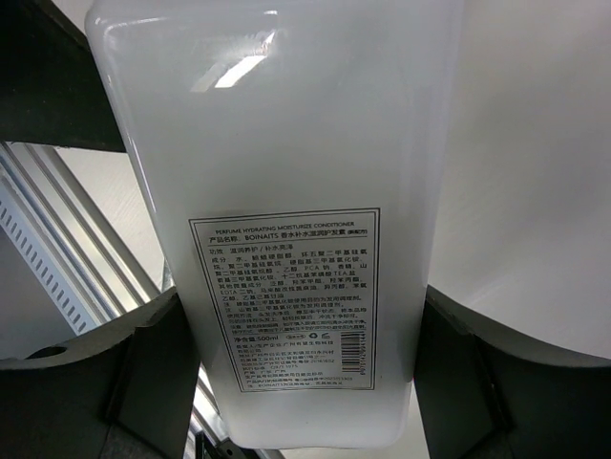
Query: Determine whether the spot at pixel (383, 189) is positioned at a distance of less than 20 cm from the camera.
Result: yes
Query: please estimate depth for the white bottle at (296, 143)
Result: That's 8.2 cm.
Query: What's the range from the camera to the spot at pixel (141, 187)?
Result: Around 9.0 cm.
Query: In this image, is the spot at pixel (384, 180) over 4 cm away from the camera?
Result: yes
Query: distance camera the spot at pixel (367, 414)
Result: The camera is 13.2 cm from the spot at pixel (367, 414).
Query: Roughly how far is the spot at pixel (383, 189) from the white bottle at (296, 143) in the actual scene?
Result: approx 2.3 cm
